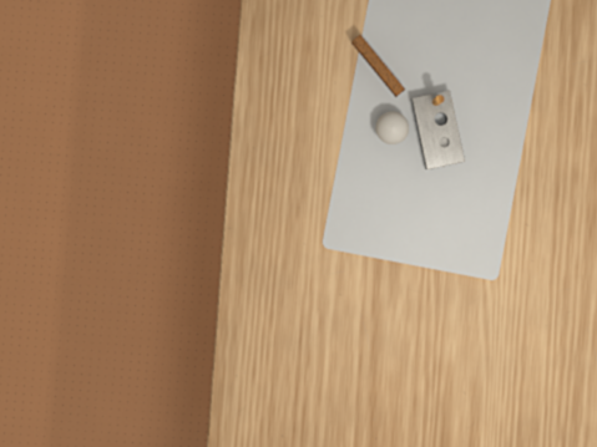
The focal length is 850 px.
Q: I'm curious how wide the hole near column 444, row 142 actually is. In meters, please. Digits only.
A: 0.012
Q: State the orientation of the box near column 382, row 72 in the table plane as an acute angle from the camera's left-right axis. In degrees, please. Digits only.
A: 51
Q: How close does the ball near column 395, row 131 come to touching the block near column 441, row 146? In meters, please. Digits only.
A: 0.011
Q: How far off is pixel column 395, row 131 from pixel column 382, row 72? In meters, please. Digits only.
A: 0.074
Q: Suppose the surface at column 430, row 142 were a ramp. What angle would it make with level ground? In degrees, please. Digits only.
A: 0
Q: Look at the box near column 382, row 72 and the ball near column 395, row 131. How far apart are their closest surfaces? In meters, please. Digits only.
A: 0.019
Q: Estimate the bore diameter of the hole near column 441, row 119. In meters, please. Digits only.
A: 0.016
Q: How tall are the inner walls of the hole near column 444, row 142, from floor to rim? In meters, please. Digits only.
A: 0.009
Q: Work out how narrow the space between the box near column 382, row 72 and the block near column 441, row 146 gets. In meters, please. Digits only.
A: 0.013
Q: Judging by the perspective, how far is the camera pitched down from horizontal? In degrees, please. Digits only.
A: 86
